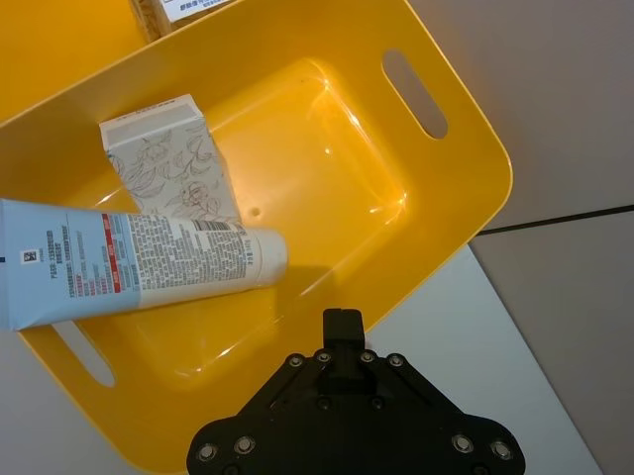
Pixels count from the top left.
### State how much farther from the camera the surface at <567, 260> is than the surface at <551, 29>. Tell me briefly.
About 7.8 cm further away.

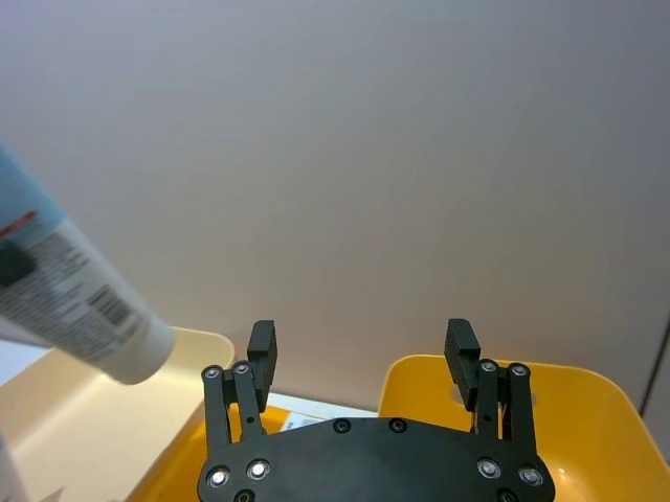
### State how much farther from the camera the surface at <57, 461> is than the surface at <229, 32>. Tell me briefly.
About 11.8 cm further away.

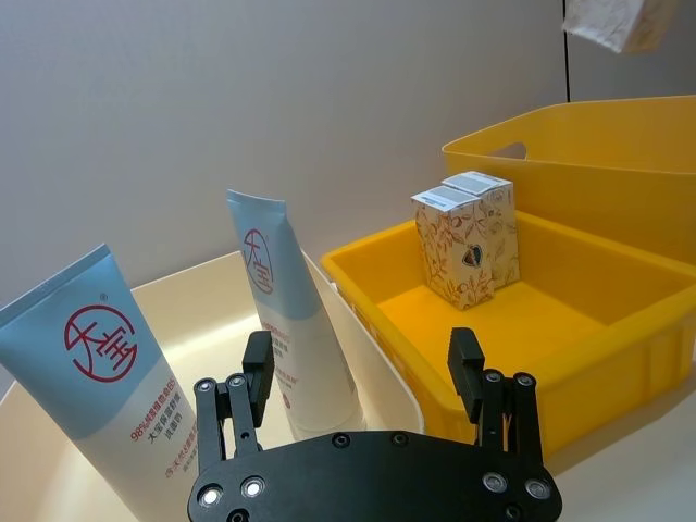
### State how much farther from the camera the surface at <151, 305> is than the surface at <649, 502>. Tell me briefly.
About 23.3 cm further away.

